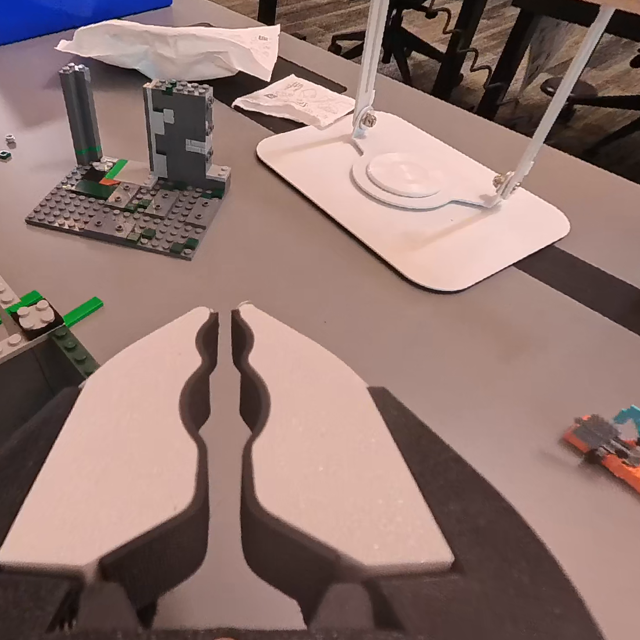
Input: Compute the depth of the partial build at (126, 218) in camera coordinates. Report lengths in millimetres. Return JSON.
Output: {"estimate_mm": 323}
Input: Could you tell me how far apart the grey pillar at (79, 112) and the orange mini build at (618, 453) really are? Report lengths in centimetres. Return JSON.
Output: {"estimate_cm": 40.0}
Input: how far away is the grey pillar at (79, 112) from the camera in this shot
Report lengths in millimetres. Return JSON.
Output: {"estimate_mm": 334}
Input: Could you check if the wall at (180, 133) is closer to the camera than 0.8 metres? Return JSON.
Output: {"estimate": true}
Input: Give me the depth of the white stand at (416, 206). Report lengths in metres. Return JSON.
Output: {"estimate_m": 0.388}
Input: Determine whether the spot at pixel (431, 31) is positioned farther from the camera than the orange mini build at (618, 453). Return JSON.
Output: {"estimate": true}
